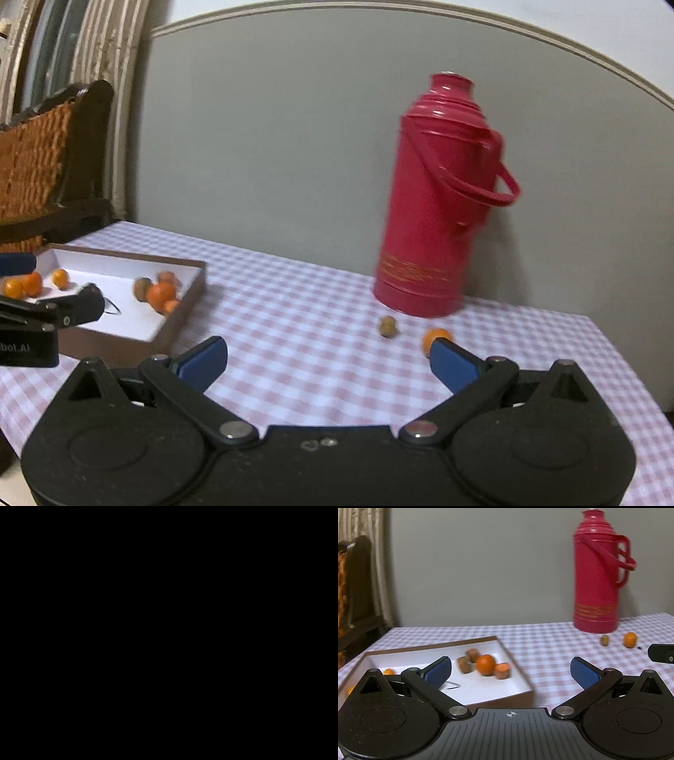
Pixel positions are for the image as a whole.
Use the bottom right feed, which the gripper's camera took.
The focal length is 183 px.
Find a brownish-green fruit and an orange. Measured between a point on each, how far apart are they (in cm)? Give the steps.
Brownish-green fruit: pixel (604, 640), depth ~ 40.8 cm
Orange: pixel (485, 664), depth ~ 32.1 cm
Gap across the image ~ 28.0 cm
Depth gap = 40.8 - 32.1 = 8.7 cm
Total distance = sqrt(gap across the image**2 + depth gap**2) = sqrt(28.0**2 + 8.7**2) = 29.3 cm
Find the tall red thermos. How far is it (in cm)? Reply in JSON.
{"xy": [599, 572], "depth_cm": 44.8}
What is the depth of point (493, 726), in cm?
5.3
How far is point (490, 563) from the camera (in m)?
0.607
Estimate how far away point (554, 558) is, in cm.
59.2
